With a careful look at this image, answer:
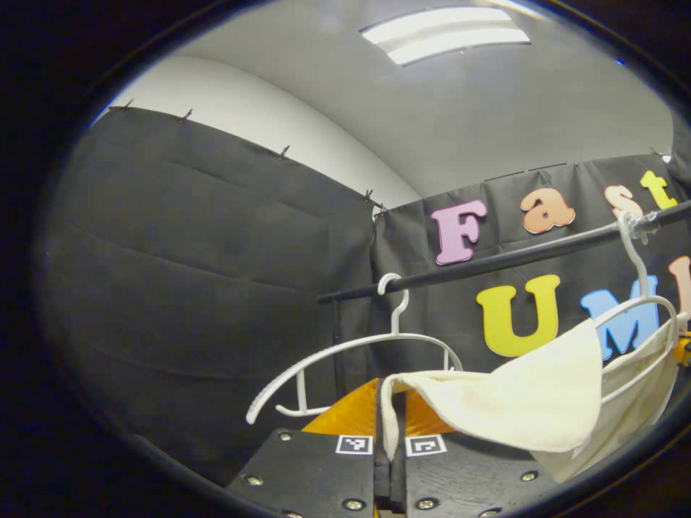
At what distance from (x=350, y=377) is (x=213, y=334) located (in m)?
0.589

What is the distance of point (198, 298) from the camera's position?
647 mm

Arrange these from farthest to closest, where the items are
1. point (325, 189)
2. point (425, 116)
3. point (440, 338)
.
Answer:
point (425, 116) > point (325, 189) > point (440, 338)

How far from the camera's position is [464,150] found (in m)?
2.141

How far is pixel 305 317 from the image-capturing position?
0.876 m

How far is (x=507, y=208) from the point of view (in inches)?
32.74

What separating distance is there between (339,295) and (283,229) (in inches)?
25.15

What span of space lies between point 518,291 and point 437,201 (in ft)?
2.280

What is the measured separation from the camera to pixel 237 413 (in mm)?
562

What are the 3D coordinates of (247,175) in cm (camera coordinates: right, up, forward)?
(-45.6, 41.9, 91.6)

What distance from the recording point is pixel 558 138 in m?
1.310

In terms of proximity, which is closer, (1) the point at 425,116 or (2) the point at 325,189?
(2) the point at 325,189

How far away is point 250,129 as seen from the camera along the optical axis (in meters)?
1.406

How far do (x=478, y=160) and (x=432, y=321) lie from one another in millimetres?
2450

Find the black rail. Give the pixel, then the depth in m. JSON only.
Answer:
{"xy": [517, 255], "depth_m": 0.185}

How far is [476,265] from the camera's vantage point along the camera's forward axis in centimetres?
22.2

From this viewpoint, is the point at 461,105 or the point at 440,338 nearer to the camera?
the point at 440,338

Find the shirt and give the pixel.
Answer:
(538,403)

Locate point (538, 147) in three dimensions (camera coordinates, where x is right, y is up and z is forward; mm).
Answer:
(2065, 1482, 1583)

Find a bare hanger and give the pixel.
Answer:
(349, 344)
